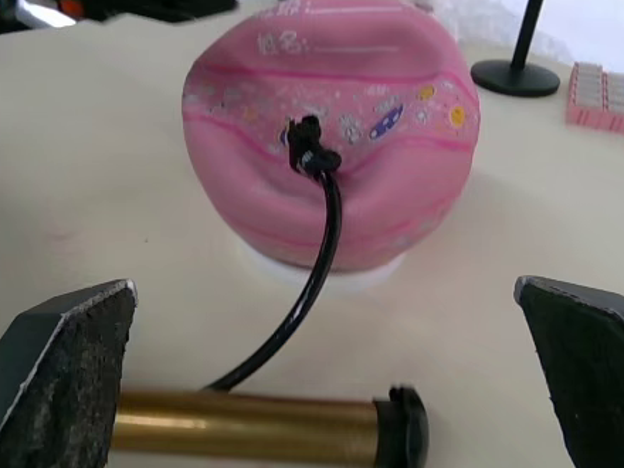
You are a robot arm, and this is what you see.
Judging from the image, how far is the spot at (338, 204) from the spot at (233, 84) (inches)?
4.6 inches.
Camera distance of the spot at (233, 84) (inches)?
13.5 inches.
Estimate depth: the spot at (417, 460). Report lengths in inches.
9.0 inches.
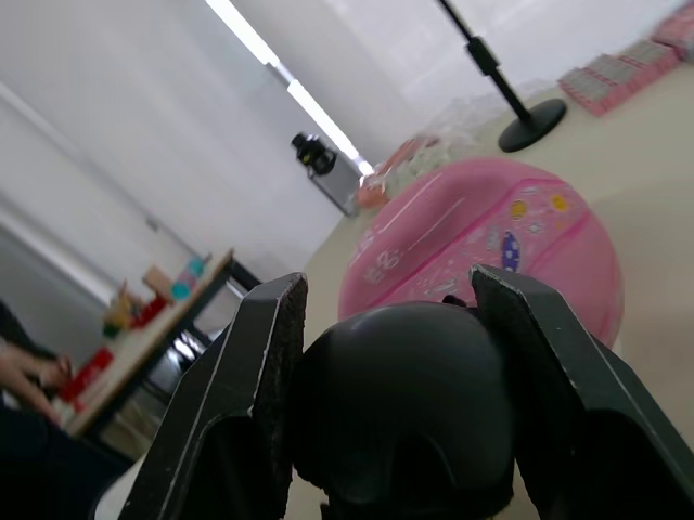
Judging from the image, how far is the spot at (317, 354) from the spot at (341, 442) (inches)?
0.7 inches.
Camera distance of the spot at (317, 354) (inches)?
3.0 inches.
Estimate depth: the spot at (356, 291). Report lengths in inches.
11.8 inches.
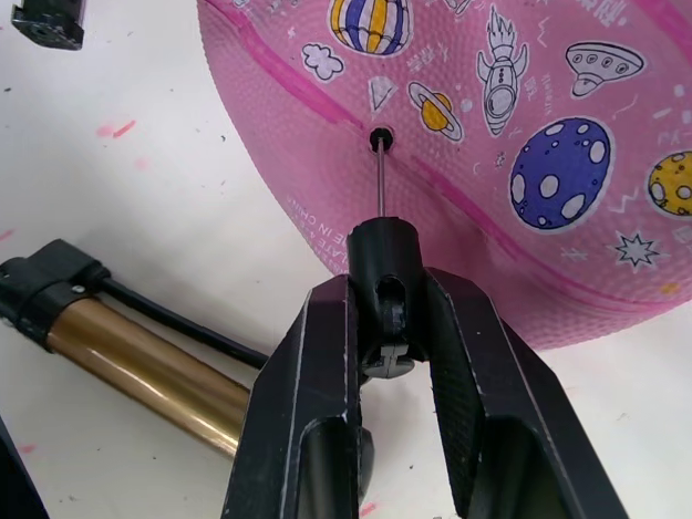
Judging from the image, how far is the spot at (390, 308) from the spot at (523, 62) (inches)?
2.6 inches.
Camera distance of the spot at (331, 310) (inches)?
3.1 inches.
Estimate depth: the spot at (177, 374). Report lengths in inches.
7.3 inches.
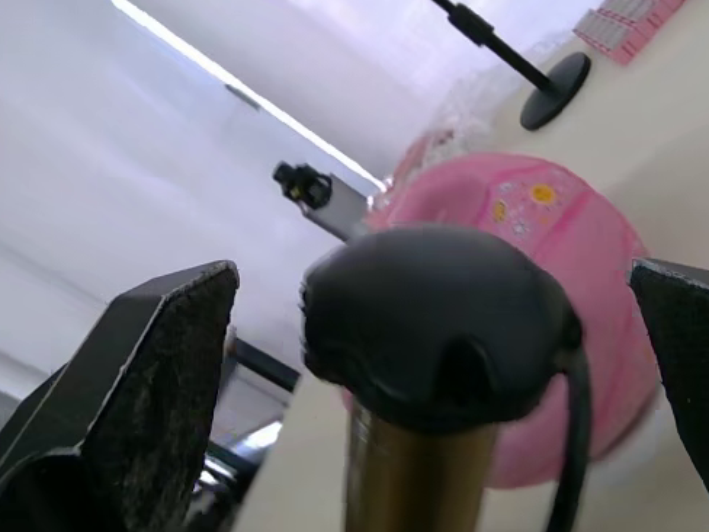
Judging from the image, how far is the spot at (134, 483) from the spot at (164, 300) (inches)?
0.9 inches.
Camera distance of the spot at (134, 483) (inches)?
2.6 inches.
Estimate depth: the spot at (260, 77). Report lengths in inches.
40.5 inches.
